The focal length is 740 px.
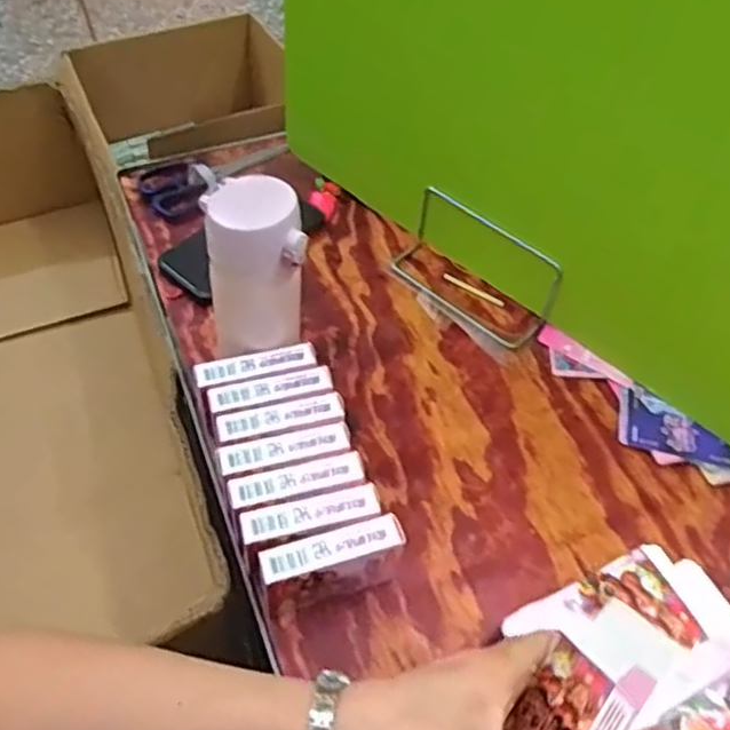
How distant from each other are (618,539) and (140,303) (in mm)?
605

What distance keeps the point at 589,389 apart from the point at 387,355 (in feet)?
0.570

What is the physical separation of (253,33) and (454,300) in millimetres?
833

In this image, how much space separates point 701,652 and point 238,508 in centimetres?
30.9

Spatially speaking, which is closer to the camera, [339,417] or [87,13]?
[339,417]

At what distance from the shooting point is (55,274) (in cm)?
93.1

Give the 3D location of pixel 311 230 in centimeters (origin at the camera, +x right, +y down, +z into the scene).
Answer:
(-5.4, -13.6, 74.2)

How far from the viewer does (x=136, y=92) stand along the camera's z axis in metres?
1.211

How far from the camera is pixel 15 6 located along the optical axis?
1.842 metres

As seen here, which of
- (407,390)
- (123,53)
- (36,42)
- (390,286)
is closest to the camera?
(407,390)

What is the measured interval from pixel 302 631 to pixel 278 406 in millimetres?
154

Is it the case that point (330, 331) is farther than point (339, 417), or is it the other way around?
point (330, 331)

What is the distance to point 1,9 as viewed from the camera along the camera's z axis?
1855 mm

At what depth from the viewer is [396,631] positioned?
51.9cm

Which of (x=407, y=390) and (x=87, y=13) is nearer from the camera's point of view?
(x=407, y=390)

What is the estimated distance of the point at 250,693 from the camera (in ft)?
1.187

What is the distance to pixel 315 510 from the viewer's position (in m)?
0.497

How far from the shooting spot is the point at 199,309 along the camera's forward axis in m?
0.675

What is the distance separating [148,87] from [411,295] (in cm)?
77.9

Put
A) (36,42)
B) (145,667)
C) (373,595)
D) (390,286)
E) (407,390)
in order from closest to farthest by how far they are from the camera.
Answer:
1. (145,667)
2. (373,595)
3. (407,390)
4. (390,286)
5. (36,42)

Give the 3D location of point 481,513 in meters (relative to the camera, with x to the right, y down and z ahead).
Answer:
(0.086, 0.110, 0.577)

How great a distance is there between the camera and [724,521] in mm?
588

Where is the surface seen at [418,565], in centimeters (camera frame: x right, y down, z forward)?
(3.7, 14.2, 54.6)
